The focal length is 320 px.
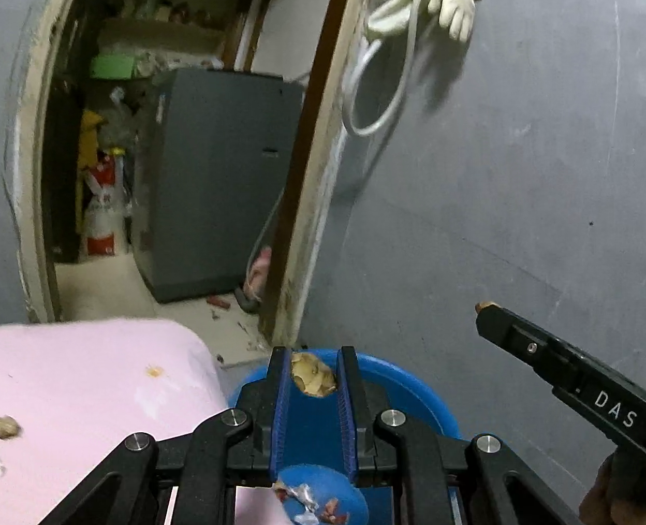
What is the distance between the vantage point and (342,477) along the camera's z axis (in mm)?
488

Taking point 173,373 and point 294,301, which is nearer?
point 173,373

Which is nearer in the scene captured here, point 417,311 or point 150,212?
point 417,311

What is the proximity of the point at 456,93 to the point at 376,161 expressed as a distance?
0.294m

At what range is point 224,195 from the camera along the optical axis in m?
1.058

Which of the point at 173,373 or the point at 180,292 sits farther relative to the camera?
the point at 180,292

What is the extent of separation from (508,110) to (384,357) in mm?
692

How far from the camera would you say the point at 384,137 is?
0.796m

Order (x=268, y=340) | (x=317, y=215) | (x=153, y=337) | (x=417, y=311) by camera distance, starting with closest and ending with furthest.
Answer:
(x=153, y=337)
(x=417, y=311)
(x=317, y=215)
(x=268, y=340)

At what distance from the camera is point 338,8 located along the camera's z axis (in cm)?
67.8

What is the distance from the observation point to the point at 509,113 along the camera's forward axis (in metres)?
0.521

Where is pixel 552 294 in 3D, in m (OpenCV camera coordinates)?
(0.436, 0.056, 0.486)

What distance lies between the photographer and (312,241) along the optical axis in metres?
0.891

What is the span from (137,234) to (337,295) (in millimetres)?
913

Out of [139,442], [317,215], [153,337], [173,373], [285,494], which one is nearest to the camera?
[139,442]

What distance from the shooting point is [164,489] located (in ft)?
0.189

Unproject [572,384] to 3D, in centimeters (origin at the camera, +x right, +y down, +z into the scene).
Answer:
(9.9, 4.6, 8.9)

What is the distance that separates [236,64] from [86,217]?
117.4 cm

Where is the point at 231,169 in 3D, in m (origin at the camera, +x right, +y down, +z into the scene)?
(-0.312, -0.323, 1.032)

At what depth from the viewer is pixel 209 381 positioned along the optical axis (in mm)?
230

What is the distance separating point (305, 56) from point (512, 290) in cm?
113.9

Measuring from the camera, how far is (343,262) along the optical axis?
0.951m

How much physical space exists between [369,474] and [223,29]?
210.8 cm
